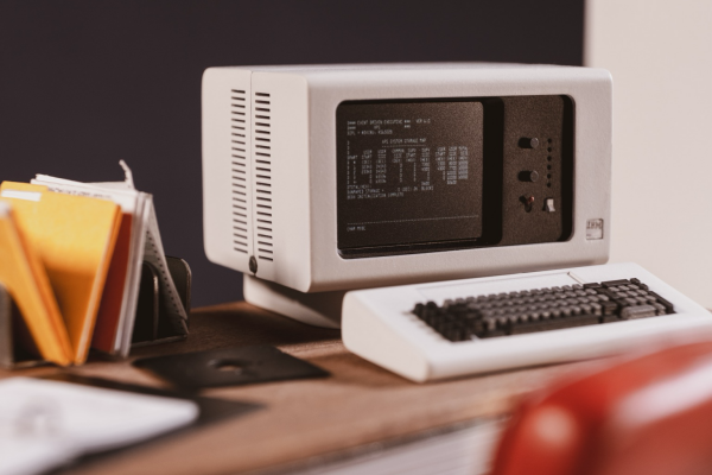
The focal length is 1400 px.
From where this photo was taken, how far away is the beige plastic casing seen at column 313, row 170?
a: 19.9 centimeters
b: 30.0 centimeters

b

Please tell me how long the beige plastic casing seen at column 313, row 170 is.
a: 4.5 centimeters
b: 2.2 centimeters
c: 9.2 centimeters
d: 1.1 centimeters

c

